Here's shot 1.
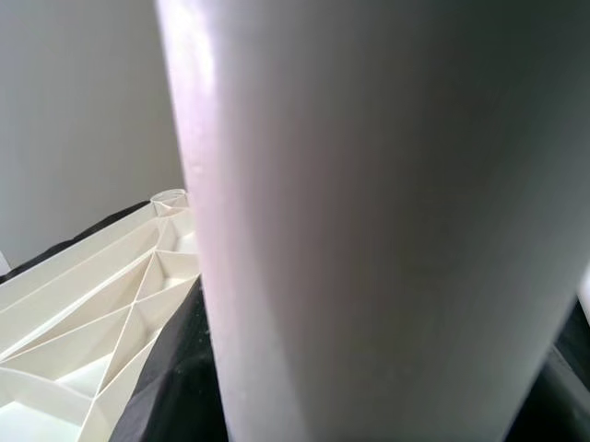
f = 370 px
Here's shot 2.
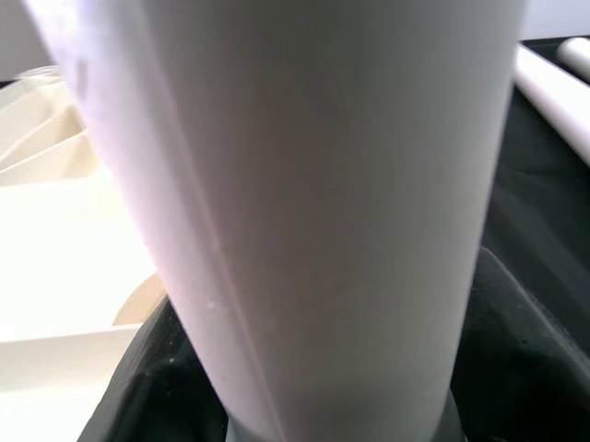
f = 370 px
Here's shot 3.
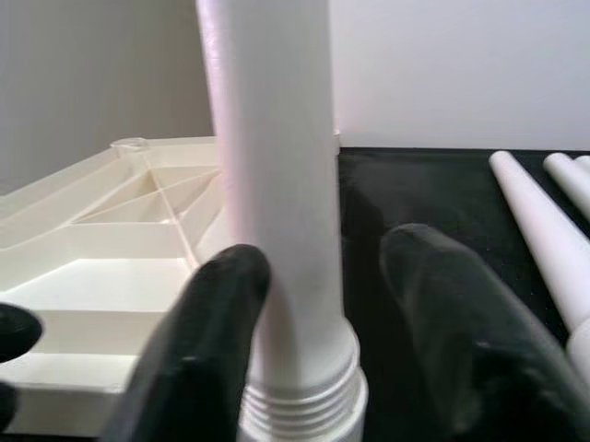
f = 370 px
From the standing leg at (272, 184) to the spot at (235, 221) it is 1.7 cm.
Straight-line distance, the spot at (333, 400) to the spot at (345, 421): 0.8 cm.
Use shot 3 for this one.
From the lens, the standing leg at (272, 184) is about 9.7 cm away.
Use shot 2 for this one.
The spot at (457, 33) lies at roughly 4.1 cm from the camera.
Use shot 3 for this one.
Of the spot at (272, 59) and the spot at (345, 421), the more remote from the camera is the spot at (345, 421).
